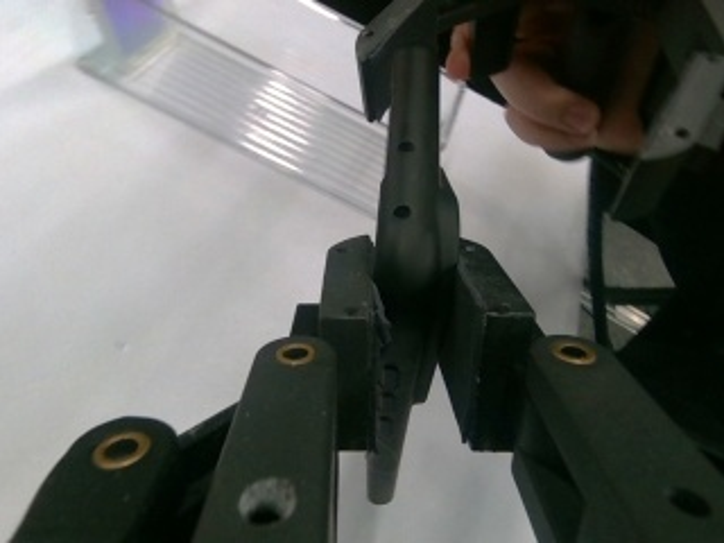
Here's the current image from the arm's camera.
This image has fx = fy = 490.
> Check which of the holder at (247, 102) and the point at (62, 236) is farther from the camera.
the holder at (247, 102)
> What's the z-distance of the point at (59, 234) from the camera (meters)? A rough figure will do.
0.26 meters
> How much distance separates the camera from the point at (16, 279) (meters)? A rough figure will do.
0.24 meters
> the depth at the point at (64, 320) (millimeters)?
238 millimeters
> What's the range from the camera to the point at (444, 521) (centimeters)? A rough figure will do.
25 centimeters
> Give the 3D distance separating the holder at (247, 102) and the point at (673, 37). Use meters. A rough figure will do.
0.30 meters
